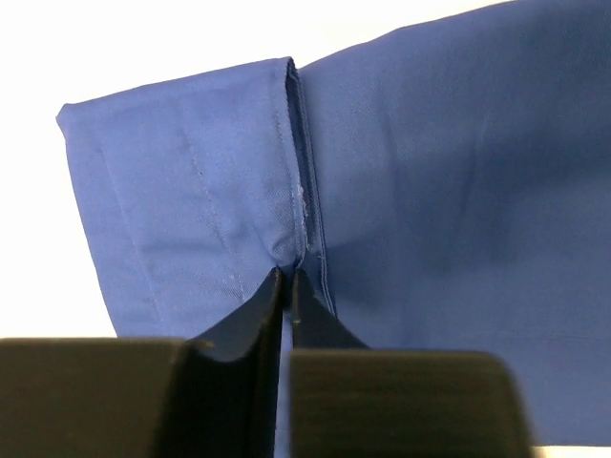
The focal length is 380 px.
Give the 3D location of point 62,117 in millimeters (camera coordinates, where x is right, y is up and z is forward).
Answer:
(-104, 49, 160)

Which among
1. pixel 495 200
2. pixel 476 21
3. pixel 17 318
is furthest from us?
pixel 17 318

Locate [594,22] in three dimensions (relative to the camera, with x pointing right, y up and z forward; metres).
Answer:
(0.097, 0.070, 0.124)

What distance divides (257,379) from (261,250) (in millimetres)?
94

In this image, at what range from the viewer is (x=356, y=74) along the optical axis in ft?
0.447

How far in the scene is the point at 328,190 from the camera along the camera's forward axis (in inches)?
5.71

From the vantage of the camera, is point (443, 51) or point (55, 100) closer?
point (443, 51)

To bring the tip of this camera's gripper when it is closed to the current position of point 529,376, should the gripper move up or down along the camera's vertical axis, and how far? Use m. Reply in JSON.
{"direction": "down", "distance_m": 0.052}

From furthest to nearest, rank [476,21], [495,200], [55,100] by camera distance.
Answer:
[55,100] > [495,200] > [476,21]

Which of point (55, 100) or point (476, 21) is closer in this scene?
point (476, 21)

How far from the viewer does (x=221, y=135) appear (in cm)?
13.7

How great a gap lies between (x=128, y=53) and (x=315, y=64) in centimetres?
8.6

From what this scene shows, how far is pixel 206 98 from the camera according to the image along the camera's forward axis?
0.138 metres

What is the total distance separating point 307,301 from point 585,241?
0.407ft

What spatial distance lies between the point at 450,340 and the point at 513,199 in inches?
2.73

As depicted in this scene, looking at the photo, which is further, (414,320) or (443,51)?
(414,320)

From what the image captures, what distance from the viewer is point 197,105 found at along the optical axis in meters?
0.138

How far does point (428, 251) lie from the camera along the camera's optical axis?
0.512ft

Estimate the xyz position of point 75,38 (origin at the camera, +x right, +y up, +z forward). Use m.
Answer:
(-0.102, 0.086, 0.166)

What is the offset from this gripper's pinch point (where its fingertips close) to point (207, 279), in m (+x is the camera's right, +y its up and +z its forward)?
(-0.035, -0.003, 0.009)

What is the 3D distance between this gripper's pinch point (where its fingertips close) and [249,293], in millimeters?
19

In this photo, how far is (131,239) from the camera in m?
0.161

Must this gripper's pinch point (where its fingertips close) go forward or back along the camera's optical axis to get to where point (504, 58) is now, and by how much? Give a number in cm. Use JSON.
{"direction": "back", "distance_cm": 1.9}

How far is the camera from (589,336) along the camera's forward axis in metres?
0.165

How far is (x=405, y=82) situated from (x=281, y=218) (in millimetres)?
67

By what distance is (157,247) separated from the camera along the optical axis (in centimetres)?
15.8

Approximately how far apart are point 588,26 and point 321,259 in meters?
0.123
